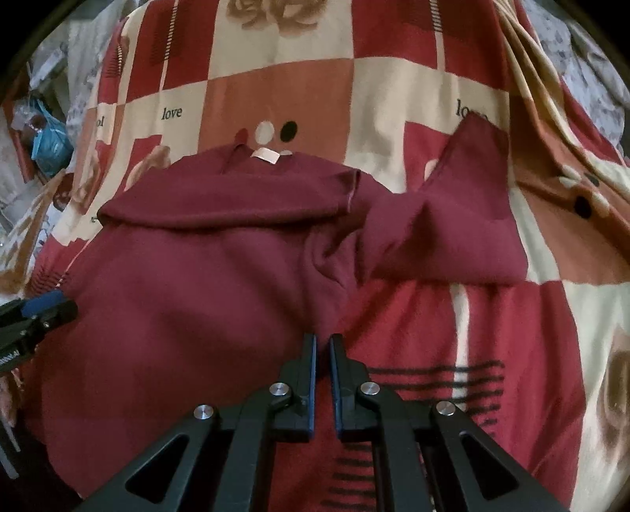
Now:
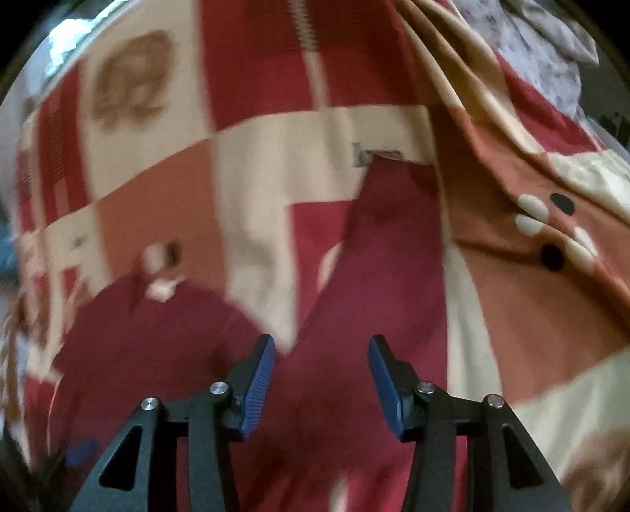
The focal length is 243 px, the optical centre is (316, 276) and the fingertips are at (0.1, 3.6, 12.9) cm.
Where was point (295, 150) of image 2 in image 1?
[418, 88]
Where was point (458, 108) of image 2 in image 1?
[530, 100]
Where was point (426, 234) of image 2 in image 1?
[497, 174]
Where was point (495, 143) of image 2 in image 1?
[550, 130]
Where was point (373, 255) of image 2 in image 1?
[464, 174]
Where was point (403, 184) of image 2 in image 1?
[486, 137]
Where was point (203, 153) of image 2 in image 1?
[345, 67]
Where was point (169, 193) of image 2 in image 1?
[302, 86]
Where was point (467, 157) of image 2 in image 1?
[530, 134]
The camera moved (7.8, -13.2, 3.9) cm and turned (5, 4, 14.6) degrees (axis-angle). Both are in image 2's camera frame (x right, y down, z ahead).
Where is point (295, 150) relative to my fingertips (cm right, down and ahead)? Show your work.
In image 1: (418, 88)
Lens distortion: too large to triangulate
Estimated depth ≈ 22.8 cm
Right of the camera ≈ -2.2 cm
Down from the camera ≈ -13.2 cm
Offset = (right, down, depth) - fingertips = (-2.2, -13.2, 22.8) - (0.1, 3.6, 12.9) = (-2.3, -16.8, 9.9) cm
Between the fingers? no
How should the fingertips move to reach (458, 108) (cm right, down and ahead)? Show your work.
In image 1: (530, 100)
Lens distortion: too large to triangulate
Estimated depth ≈ 16.4 cm
Right of the camera ≈ 14.0 cm
Down from the camera ≈ -16.5 cm
Offset = (right, down, depth) - fingertips = (14.0, -16.5, 16.4) - (0.1, 3.6, 12.9) = (13.9, -20.1, 3.5) cm
Between the fingers? no
